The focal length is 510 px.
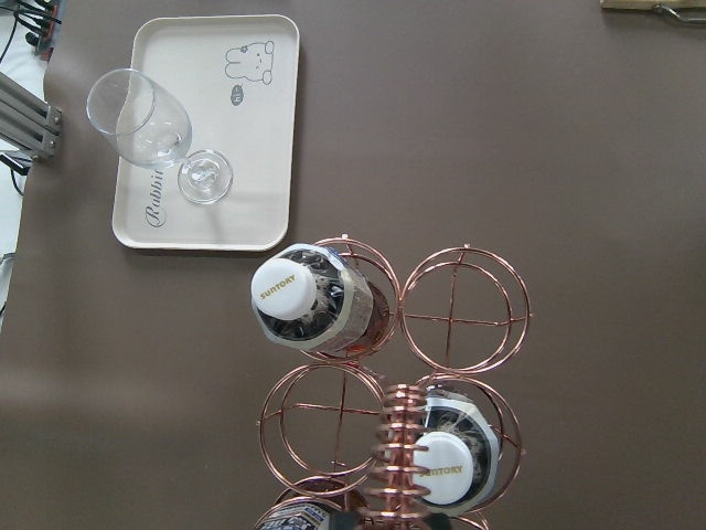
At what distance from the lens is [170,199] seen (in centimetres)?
63.9

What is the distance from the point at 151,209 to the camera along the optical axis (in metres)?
0.639

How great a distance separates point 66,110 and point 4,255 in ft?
0.809

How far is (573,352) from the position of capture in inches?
22.33

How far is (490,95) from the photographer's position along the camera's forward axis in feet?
2.042

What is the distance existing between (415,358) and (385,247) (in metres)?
0.132

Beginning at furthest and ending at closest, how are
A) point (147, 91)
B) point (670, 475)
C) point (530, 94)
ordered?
point (530, 94) > point (670, 475) > point (147, 91)

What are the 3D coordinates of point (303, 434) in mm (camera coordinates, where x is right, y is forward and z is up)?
(-56, 583, -189)

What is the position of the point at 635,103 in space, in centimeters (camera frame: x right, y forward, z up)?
(33.3, 60.3, 19.4)

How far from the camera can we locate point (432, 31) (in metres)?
0.643

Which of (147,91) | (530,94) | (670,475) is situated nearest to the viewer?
(147,91)

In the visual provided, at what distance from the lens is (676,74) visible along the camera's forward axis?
604mm

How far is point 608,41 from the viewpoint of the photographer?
2.028ft

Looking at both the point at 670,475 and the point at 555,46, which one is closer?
the point at 670,475

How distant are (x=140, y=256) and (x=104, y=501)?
0.289 meters

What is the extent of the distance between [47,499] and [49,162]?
413mm

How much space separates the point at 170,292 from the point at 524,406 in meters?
0.432

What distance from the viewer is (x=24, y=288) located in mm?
641

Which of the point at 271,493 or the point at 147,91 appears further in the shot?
the point at 271,493

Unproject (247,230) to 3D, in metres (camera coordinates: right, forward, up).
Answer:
(-0.129, 0.623, 0.046)

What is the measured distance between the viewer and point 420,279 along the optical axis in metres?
0.596

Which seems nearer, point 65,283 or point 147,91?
point 147,91

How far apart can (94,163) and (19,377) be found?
279 mm
